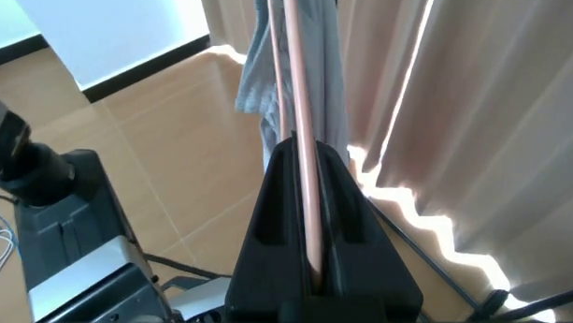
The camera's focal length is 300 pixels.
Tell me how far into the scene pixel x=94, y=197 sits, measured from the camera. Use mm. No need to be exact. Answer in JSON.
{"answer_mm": 491}
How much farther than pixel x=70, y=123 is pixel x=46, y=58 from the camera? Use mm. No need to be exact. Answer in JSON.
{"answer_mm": 375}
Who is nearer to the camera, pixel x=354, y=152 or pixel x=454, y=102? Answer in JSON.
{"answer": "pixel x=454, y=102"}
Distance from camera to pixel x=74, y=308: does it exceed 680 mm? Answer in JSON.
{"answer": false}
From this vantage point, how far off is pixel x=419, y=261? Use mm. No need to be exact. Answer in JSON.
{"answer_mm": 1060}
